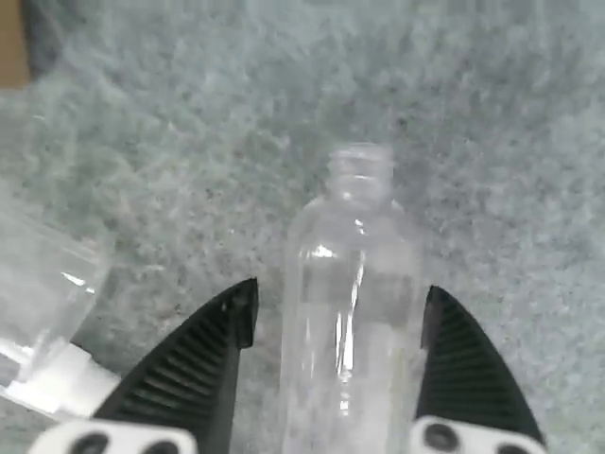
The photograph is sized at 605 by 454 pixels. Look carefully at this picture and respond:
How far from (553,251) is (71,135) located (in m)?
0.175

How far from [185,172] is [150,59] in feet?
0.119

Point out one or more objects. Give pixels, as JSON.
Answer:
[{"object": "uncapped clear bottle", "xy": [354, 274]}]

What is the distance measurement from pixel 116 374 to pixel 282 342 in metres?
0.065

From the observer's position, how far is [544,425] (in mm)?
185

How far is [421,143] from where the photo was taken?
0.146 metres

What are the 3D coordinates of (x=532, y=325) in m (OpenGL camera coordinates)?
(0.088, -0.039, -0.171)

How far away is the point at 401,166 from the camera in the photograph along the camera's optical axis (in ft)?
0.485

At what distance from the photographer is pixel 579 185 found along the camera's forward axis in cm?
15.4

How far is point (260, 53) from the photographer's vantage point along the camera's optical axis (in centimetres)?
13.5

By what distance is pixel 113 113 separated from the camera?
13.7cm

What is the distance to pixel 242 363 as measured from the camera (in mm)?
166

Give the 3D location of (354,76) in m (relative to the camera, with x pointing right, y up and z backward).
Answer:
(0.014, 0.049, -0.138)

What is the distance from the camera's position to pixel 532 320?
170mm

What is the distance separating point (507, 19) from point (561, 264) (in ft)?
0.299
